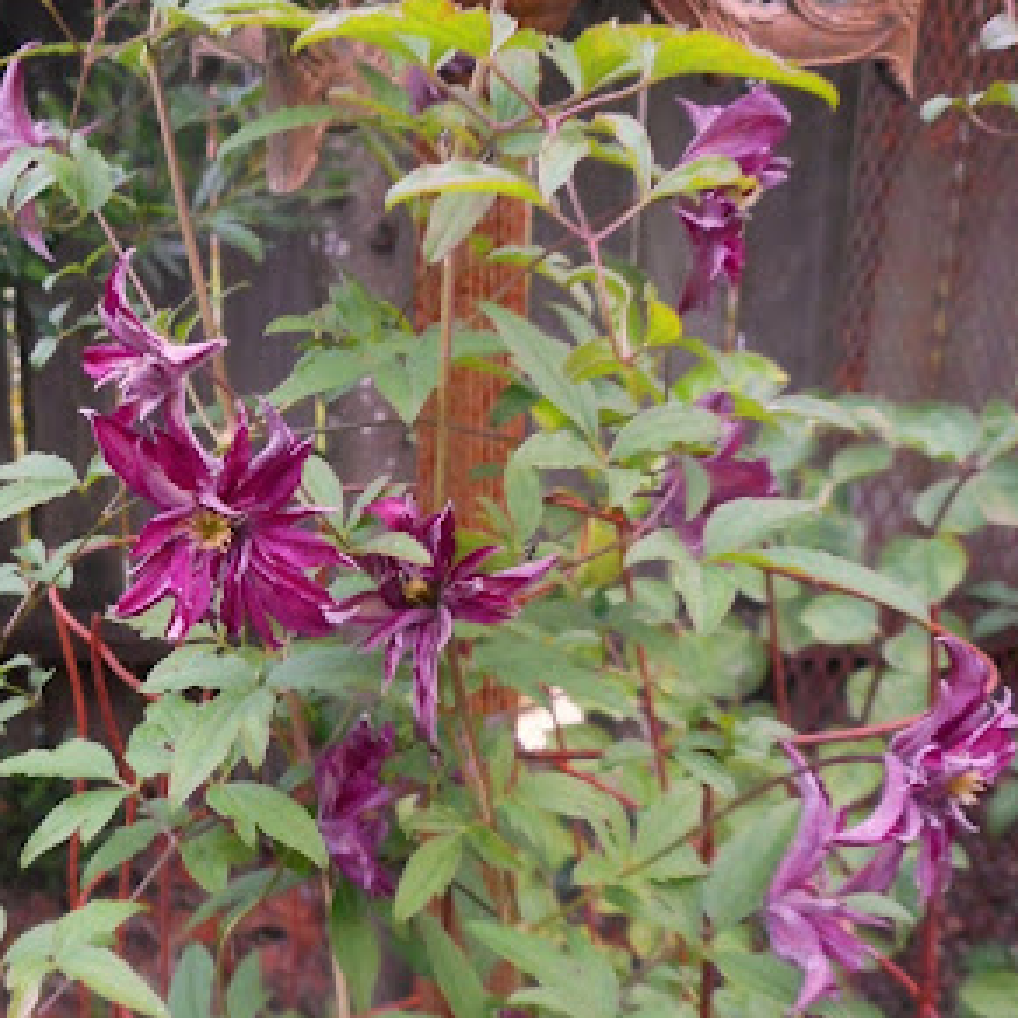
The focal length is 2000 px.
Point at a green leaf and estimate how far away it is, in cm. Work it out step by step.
Pixel: (841, 578)
Endpoints: (736, 554), (928, 610)
Span in the image = √((928 − 736)² + (610 − 554)²) = 200 px
Actual span ≈ 7.7 cm
Distance from the camera = focal length × actual span / span in the image = 2000 × 7.7 / 200 = 77.0 cm
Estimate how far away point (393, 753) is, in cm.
83.2
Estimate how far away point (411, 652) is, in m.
0.727
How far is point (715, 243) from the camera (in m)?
0.862
